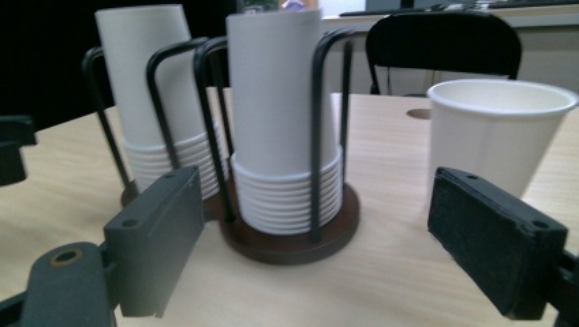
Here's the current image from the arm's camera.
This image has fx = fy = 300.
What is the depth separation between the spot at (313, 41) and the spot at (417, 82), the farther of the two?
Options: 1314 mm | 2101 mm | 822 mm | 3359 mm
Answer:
1314 mm
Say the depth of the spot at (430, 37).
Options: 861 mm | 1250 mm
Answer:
861 mm
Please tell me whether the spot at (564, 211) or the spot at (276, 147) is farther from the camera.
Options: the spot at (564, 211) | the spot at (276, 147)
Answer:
the spot at (564, 211)
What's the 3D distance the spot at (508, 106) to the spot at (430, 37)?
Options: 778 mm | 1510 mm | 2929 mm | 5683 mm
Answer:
778 mm
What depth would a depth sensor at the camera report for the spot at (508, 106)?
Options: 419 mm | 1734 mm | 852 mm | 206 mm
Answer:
206 mm
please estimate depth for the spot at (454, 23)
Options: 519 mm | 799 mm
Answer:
799 mm
